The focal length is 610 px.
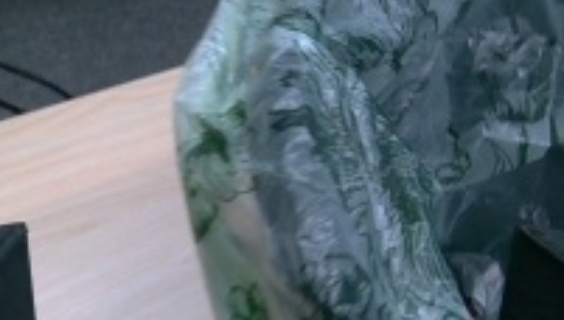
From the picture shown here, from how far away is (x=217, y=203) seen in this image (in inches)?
5.82

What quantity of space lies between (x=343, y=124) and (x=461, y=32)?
0.462 ft

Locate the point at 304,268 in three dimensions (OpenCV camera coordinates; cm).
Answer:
(0.4, 2.2, 12.1)

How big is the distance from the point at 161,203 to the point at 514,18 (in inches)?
10.85

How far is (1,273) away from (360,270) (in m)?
0.07

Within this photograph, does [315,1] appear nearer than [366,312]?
No

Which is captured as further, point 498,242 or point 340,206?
point 498,242

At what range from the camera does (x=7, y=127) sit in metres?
0.45

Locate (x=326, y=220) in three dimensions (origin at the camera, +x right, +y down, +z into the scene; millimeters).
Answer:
(9, 12, 124)

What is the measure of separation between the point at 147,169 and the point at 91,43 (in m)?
1.09

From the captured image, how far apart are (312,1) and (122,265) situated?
11.06 inches

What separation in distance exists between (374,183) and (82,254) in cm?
31.2

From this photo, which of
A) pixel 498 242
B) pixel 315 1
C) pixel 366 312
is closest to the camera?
pixel 366 312

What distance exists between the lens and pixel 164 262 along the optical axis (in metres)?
0.42

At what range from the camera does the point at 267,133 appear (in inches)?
5.54

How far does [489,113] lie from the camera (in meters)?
0.27

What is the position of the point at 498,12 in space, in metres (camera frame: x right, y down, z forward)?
(0.085, -0.058, 0.261)

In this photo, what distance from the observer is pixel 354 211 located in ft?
0.42

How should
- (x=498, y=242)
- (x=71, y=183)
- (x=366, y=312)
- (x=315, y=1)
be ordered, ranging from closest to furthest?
1. (x=366, y=312)
2. (x=315, y=1)
3. (x=498, y=242)
4. (x=71, y=183)

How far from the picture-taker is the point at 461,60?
10.65 inches

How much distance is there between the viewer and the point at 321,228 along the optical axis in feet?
0.41

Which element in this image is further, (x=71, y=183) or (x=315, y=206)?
(x=71, y=183)

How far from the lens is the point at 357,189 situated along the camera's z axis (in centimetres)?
13.3
